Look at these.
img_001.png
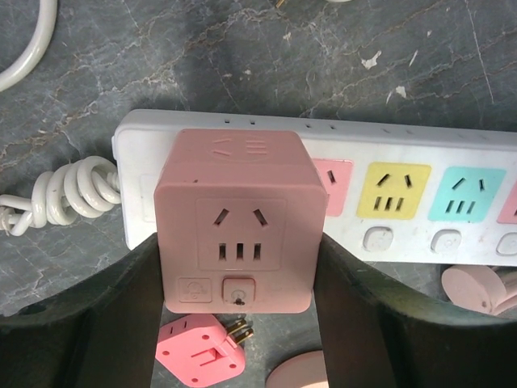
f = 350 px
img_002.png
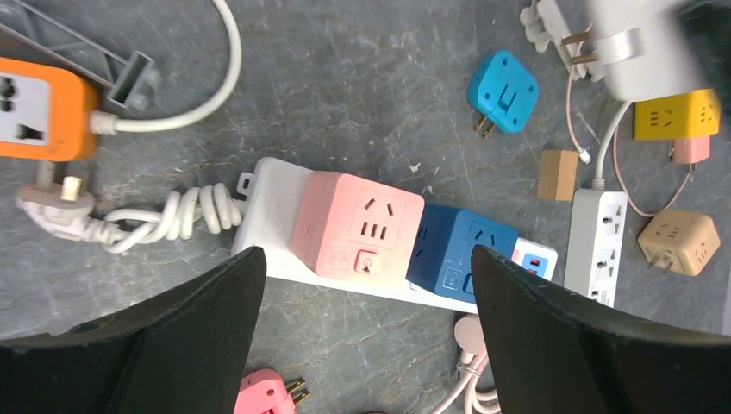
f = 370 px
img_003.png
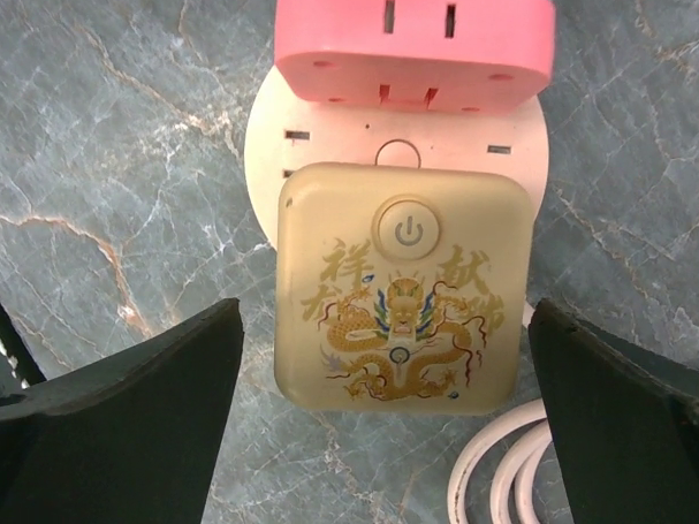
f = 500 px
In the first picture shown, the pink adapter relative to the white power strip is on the left.
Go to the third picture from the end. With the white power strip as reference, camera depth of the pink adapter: closer.
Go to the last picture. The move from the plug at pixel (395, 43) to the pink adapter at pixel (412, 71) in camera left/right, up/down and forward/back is 0.4 centimetres to the right, 0.3 centimetres down and 1.0 centimetres forward.
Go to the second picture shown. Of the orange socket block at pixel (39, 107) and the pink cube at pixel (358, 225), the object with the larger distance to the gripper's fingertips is the orange socket block.
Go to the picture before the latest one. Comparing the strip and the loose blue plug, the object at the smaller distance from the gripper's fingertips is the strip.
